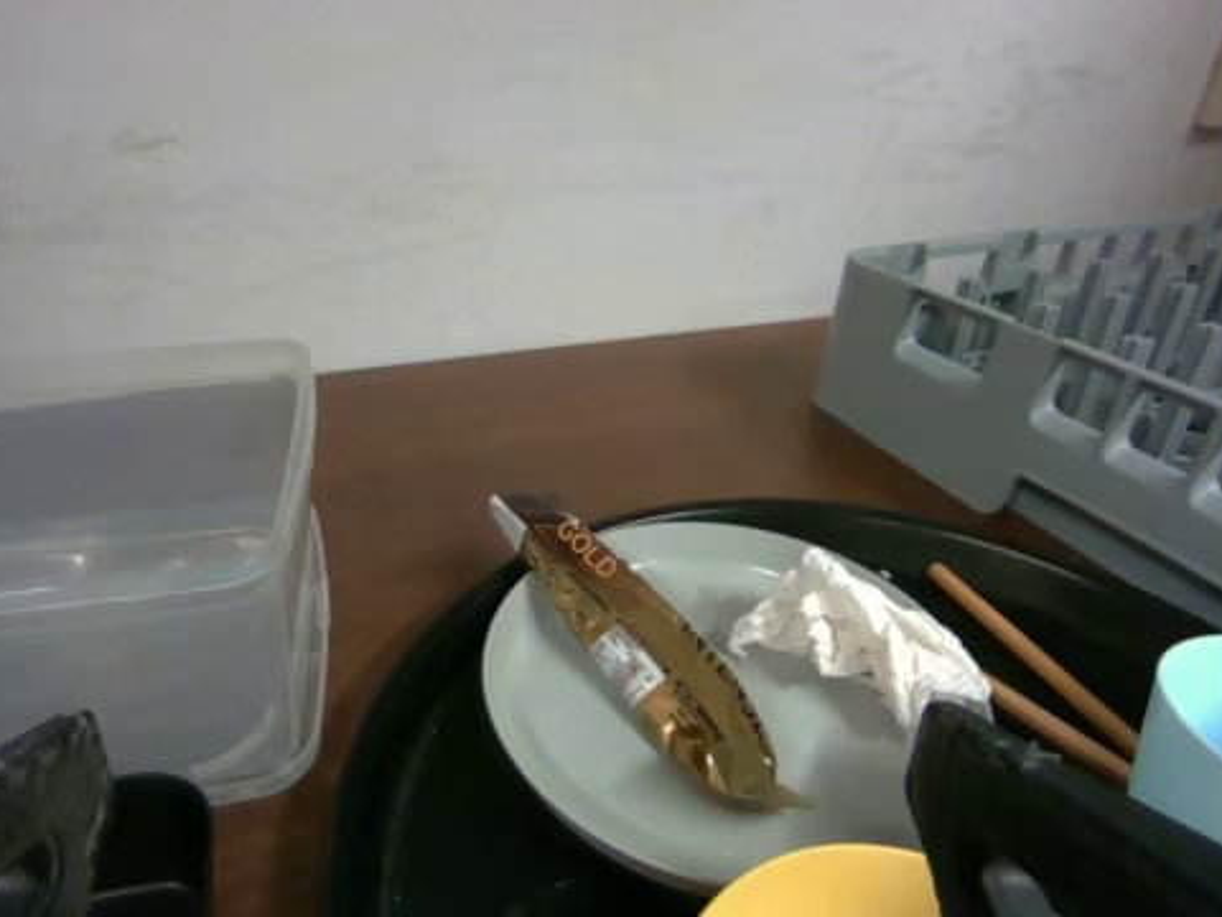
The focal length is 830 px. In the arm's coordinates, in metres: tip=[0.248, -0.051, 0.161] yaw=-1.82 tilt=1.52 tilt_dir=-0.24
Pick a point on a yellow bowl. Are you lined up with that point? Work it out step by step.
Yellow bowl: at (838, 880)
Going straight down, the gripper lands: below the picture
Gap right in the picture: about 0.086 m
Gap up in the picture: about 0.071 m
Picture right, in the arm's axes = (cos(yaw), sin(yaw)) = (cos(-1.82), sin(-1.82)) = (-0.247, -0.969)
Picture up, in the arm's axes = (-sin(yaw), cos(yaw)) = (0.969, -0.247)
Move = gap right * picture right + gap up * picture up = 0.086 * (-0.247, -0.969) + 0.071 * (0.969, -0.247) = (0.048, -0.101) m
Goal = tip + move = (0.248, -0.051) + (0.048, -0.101) = (0.296, -0.152) m
Distance to move = sqrt(0.048^2 + (-0.101)^2) = 0.112 m
Lined up (within 0.02 m)? 0.112 >= 0.02, so no
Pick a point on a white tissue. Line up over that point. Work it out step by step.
White tissue: at (828, 620)
Going straight down, the gripper lands: below the picture
Gap right in the picture: about 0.121 m
Gap up in the picture: about 0.187 m
Picture right, in the arm's axes = (cos(yaw), sin(yaw)) = (cos(-1.82), sin(-1.82)) = (-0.247, -0.969)
Picture up, in the arm's axes = (-sin(yaw), cos(yaw)) = (0.969, -0.247)
Move = gap right * picture right + gap up * picture up = 0.121 * (-0.247, -0.969) + 0.187 * (0.969, -0.247) = (0.151, -0.163) m
Goal = tip + move = (0.248, -0.051) + (0.151, -0.163) = (0.399, -0.214) m
Distance to move = sqrt(0.151^2 + (-0.163)^2) = 0.222 m
Lined up to begin with (within 0.02 m)? 0.222 >= 0.02, so no
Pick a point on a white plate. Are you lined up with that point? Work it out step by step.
White plate: at (612, 788)
Going straight down, the gripper lands: below the picture
Gap right in the picture: about 0.032 m
Gap up in the picture: about 0.133 m
Picture right, in the arm's axes = (cos(yaw), sin(yaw)) = (cos(-1.82), sin(-1.82)) = (-0.247, -0.969)
Picture up, in the arm's axes = (-sin(yaw), cos(yaw)) = (0.969, -0.247)
Move = gap right * picture right + gap up * picture up = 0.032 * (-0.247, -0.969) + 0.133 * (0.969, -0.247) = (0.121, -0.064) m
Goal = tip + move = (0.248, -0.051) + (0.121, -0.064) = (0.369, -0.115) m
Distance to move = sqrt(0.121^2 + (-0.064)^2) = 0.137 m
Lined up (within 0.02 m)? 0.137 >= 0.02, so no
